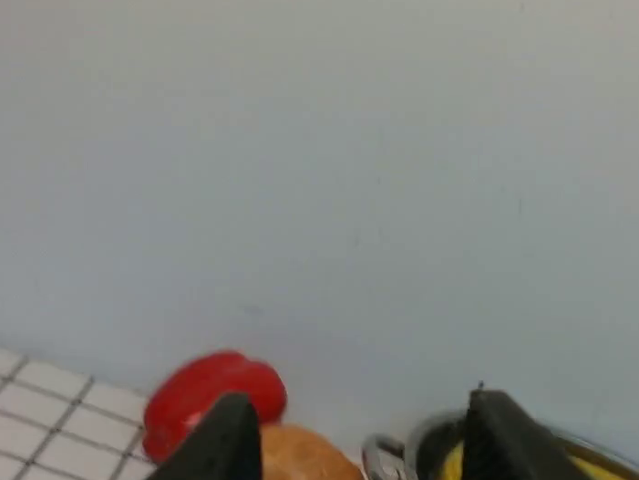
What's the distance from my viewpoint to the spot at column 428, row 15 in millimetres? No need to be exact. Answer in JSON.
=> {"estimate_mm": 535}
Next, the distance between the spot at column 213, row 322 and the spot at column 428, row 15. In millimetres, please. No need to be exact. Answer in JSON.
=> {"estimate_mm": 260}
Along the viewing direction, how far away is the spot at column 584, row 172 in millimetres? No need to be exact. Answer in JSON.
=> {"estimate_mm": 572}
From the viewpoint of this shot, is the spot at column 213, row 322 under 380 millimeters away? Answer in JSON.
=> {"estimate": false}
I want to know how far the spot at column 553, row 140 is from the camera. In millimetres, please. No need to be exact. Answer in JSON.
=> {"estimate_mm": 564}
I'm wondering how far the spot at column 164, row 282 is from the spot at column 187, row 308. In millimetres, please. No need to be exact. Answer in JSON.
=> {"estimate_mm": 25}
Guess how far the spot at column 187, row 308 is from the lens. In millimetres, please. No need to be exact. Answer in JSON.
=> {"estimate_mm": 593}
